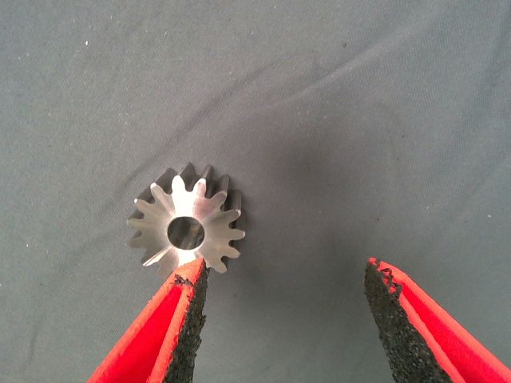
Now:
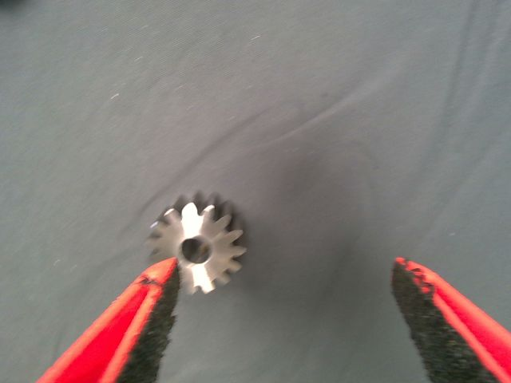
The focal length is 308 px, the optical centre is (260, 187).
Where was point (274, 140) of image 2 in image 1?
[281, 101]
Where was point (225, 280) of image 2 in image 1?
[221, 269]
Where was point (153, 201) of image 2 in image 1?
[137, 175]
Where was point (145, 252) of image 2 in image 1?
[128, 235]
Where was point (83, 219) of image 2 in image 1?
[55, 196]
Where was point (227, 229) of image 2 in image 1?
[224, 209]
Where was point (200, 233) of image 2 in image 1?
[192, 213]
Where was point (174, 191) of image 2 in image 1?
[162, 162]
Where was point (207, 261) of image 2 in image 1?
[200, 246]
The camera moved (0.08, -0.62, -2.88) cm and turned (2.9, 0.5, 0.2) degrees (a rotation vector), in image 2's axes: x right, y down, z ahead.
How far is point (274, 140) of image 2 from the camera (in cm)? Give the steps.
Match in image 1: (281, 101)
Lens distortion: small
Corrected for the turn = (281, 101) rotated by (-2.9, -0.5, -0.2) degrees = (278, 118)
Disparity in y = 118 - 140 = -22 px
Pixels from centre = 118 - 187 = -69 px
Depth = (focal length * move down - pixels from centre * move ahead) / disparity = (308 * (-0.62) - (-69) * (-2.88)) / (-22) = (-190.96 - 198.72) / (-22) = -389.68 / (-22) = 17.7 cm
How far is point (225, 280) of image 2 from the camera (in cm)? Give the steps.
Match in image 1: (221, 269)
Lens distortion: small
Corrected for the turn = (221, 269) rotated by (-2.9, -0.5, -0.2) degrees = (218, 286)
Disparity in x = 218 - 225 = -7 px, too small to triangulate
Depth by eye ~ 16.1 cm
